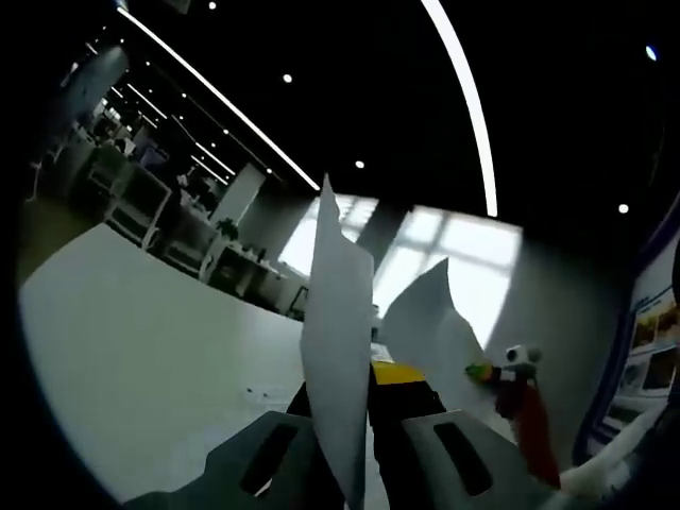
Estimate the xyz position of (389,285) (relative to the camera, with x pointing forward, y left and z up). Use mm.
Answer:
(3002, -393, -403)

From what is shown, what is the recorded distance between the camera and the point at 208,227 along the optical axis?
1.783 m

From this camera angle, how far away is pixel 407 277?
2920mm

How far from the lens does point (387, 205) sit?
3.715m

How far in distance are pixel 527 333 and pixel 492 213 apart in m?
1.431

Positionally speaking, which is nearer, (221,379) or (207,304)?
(221,379)

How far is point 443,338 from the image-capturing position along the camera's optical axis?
0.329m

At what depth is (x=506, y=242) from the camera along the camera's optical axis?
2424 millimetres

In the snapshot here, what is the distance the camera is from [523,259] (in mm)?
2211

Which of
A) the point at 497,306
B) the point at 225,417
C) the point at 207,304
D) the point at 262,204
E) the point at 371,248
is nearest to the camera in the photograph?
the point at 225,417

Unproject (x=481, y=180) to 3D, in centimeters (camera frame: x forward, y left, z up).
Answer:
(257.3, -163.4, 101.5)

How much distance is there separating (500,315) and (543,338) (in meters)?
0.617

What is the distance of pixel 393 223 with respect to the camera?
3453 mm

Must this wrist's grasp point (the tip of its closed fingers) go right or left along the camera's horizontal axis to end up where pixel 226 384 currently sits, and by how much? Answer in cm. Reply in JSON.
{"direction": "left", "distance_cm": 23.5}

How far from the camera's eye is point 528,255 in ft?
7.185

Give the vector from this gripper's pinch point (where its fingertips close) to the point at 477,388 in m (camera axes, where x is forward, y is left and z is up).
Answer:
(0.170, -0.203, -0.176)

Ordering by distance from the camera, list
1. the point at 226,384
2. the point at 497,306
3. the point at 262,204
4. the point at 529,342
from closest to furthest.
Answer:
the point at 226,384 < the point at 529,342 < the point at 497,306 < the point at 262,204

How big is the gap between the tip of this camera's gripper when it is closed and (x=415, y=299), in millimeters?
250

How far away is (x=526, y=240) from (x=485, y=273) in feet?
2.436

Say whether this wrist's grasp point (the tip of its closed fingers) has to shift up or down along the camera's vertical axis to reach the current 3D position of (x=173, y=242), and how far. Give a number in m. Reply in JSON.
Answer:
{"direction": "up", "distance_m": 0.170}

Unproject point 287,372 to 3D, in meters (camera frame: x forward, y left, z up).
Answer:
(0.497, 0.188, -0.300)

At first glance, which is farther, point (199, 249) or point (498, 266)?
point (498, 266)

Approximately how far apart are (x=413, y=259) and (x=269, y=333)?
252.9 cm

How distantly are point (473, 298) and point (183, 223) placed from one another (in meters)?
3.168

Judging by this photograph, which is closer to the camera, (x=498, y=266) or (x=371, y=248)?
(x=498, y=266)

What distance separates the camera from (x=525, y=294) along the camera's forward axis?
2.027 metres

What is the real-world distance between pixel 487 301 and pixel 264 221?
5.585 metres
